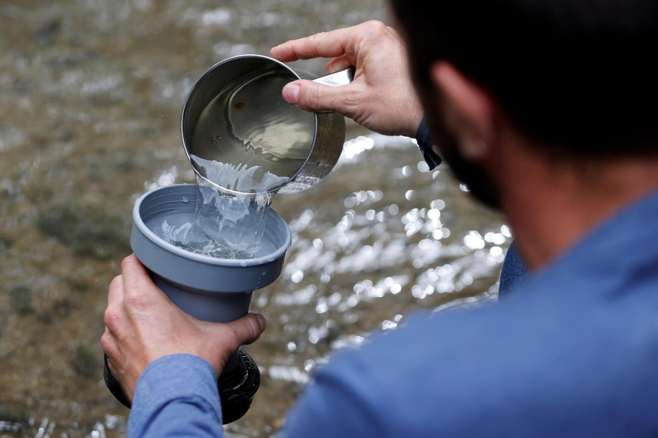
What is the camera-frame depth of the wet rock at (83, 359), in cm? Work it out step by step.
Edge pixels: (74, 355), (97, 369)
True span across the view ≈ 9.7 cm
Span in the image = √((97 − 74)² + (369 − 355)²) = 27 px
Focal length ≈ 670 px
Distance from the camera = focal length × true span ÷ span in the image = 670 × 9.7 ÷ 27 = 240.7 cm
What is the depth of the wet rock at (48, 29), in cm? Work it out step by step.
Edge pixels: (58, 17), (41, 44)
True span across the view ≈ 21.8 cm
Span in the image = √((58 − 41)² + (44 − 17)²) = 32 px
Distance from the camera = focal length × true span ÷ span in the image = 670 × 21.8 ÷ 32 = 456.4 cm
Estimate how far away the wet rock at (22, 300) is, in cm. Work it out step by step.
Edge pixels: (21, 286), (21, 314)
True span across the view ≈ 11.0 cm
Span in the image = 314 − 286 = 28 px
Distance from the camera = focal length × true span ÷ span in the image = 670 × 11.0 ÷ 28 = 263.2 cm
